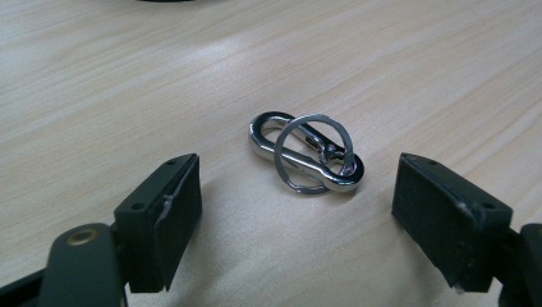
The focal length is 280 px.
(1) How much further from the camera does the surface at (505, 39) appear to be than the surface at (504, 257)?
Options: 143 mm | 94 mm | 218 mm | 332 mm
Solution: 94 mm
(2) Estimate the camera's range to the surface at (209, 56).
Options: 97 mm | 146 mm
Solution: 146 mm
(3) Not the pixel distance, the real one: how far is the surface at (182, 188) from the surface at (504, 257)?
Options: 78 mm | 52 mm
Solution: 78 mm
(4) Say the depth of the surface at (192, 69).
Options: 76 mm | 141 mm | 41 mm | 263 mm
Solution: 141 mm
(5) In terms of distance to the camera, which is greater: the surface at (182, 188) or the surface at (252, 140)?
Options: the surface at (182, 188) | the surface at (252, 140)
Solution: the surface at (252, 140)
